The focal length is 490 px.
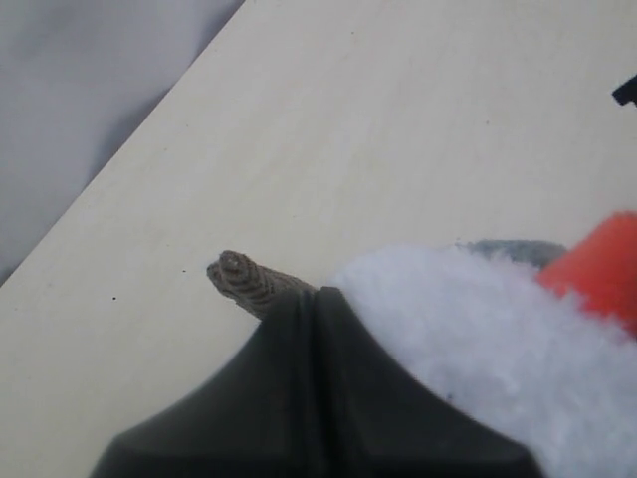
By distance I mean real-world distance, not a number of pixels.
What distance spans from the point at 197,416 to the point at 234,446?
0.01 metres

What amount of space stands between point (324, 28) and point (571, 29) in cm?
19.4

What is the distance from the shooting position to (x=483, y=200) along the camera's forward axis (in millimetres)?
281

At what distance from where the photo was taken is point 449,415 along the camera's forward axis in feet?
0.21

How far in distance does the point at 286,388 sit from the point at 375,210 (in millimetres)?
233

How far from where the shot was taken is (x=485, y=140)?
30.6cm

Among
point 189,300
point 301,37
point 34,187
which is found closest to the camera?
point 189,300

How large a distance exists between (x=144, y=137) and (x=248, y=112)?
0.09m

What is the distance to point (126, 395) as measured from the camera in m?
0.27

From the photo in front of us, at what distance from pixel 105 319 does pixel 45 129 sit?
0.15 meters

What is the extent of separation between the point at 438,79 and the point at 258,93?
14.4 centimetres

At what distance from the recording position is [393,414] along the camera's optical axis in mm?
64

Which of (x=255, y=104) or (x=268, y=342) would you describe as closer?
(x=268, y=342)

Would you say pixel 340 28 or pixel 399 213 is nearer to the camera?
pixel 399 213

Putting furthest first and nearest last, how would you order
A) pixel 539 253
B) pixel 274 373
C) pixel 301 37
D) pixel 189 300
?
pixel 301 37 → pixel 189 300 → pixel 539 253 → pixel 274 373

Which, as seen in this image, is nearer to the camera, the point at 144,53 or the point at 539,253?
the point at 539,253

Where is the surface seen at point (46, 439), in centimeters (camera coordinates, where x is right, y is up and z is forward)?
(-14.7, -12.1, 26.9)

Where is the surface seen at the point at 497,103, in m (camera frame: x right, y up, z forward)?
(0.118, 0.074, 0.322)

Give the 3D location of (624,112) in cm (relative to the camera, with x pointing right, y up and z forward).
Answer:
(18.0, 6.1, 29.0)

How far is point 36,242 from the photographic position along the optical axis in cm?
37.0

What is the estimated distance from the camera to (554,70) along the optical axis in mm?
325

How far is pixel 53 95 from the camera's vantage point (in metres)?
0.36

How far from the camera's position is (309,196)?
0.32 meters
